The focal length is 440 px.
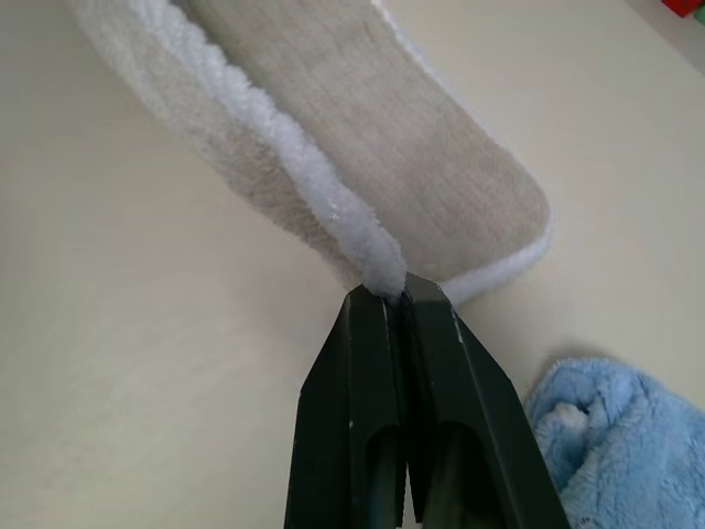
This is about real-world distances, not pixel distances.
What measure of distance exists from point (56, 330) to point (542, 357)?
201 millimetres

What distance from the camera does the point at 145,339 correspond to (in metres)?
0.165

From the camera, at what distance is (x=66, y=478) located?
142mm

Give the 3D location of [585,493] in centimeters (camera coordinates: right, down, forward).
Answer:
(7.7, 7.4, 14.0)

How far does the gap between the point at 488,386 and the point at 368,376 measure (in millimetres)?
18

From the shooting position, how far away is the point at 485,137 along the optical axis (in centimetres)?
24.0

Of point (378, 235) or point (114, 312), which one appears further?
point (114, 312)

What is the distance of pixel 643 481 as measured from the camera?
0.146 meters

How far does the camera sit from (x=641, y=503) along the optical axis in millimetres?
141

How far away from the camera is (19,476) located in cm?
14.0

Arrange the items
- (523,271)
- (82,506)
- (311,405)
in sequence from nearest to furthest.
(311,405), (82,506), (523,271)

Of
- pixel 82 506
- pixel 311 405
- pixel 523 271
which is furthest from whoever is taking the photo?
pixel 523 271

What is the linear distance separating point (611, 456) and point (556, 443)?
1.8 cm

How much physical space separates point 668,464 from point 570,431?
0.032m

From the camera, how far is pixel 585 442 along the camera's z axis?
15.7 centimetres

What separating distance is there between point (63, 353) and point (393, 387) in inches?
5.76

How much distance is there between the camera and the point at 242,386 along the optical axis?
0.165m

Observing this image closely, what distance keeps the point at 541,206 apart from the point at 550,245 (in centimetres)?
2.2

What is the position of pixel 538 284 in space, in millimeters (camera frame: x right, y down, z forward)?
(93, 10, 212)

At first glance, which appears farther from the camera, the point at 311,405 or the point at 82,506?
the point at 82,506

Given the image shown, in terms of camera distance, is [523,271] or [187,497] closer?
[187,497]

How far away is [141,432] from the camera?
15.3 centimetres

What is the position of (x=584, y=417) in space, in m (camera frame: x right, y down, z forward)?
(0.090, 0.058, 0.164)
